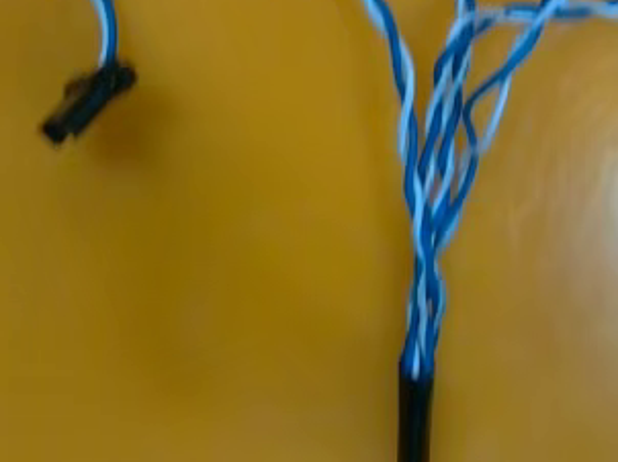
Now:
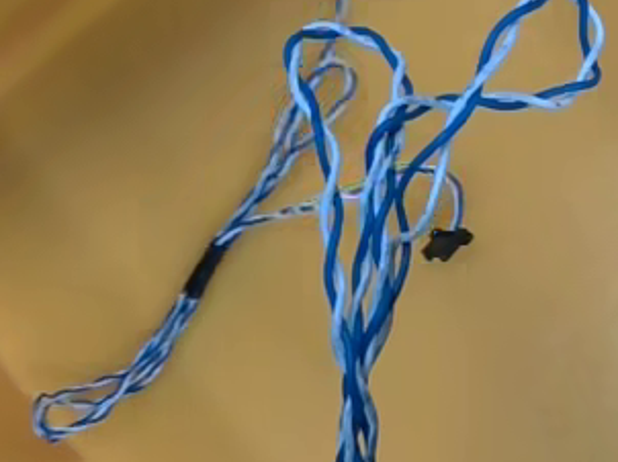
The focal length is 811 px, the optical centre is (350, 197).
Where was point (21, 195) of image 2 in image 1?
out of view
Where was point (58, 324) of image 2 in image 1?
out of view
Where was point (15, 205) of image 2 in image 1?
out of view
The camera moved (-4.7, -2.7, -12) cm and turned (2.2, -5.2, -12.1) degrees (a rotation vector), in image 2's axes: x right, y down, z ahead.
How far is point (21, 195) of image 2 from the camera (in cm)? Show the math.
Same point in image 1: out of view, so can't triangulate
Estimated depth ≈ 24.2 cm
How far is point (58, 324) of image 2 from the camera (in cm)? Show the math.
Same point in image 1: out of view, so can't triangulate
Estimated depth ≈ 25.0 cm
